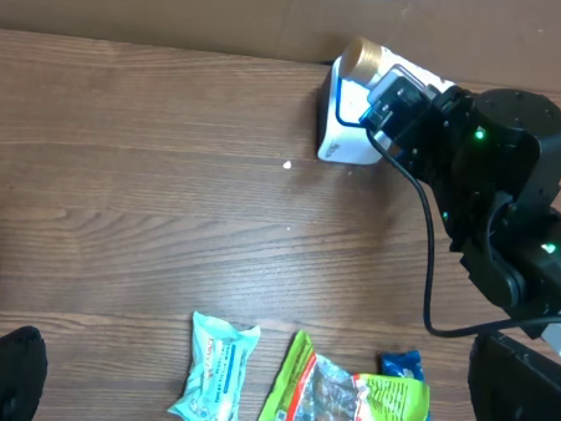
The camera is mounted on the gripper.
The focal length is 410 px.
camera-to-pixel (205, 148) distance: 0.54 meters
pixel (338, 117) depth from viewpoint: 0.51 meters
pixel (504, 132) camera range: 0.29 meters
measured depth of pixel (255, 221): 0.52 meters
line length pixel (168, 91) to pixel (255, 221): 0.22 meters
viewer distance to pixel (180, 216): 0.51 meters
